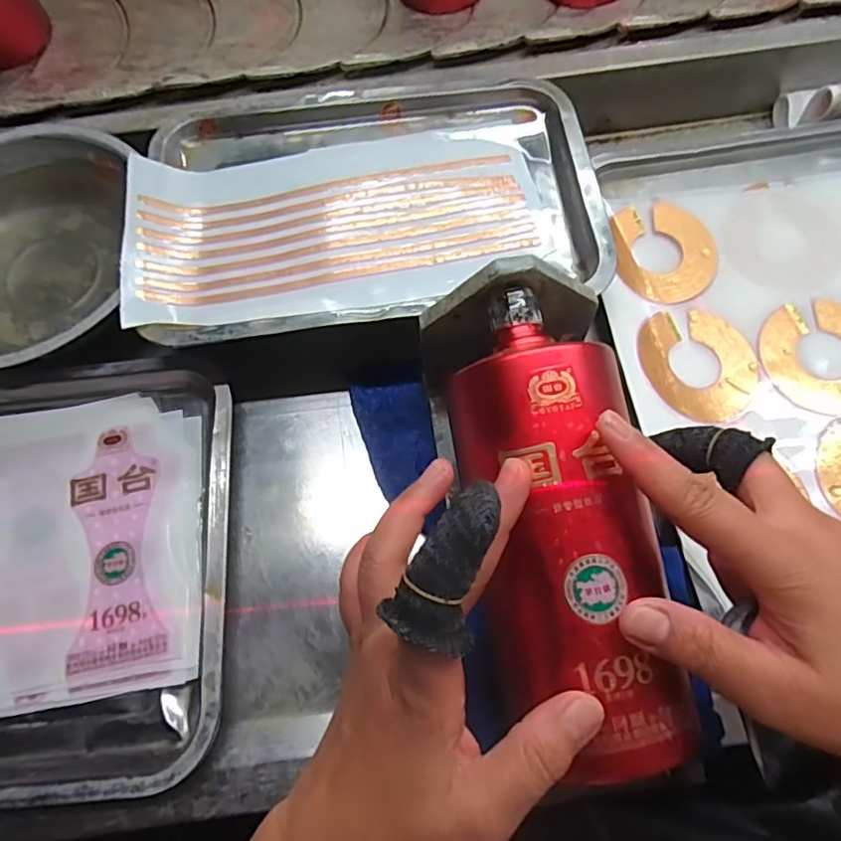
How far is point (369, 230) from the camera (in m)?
0.358
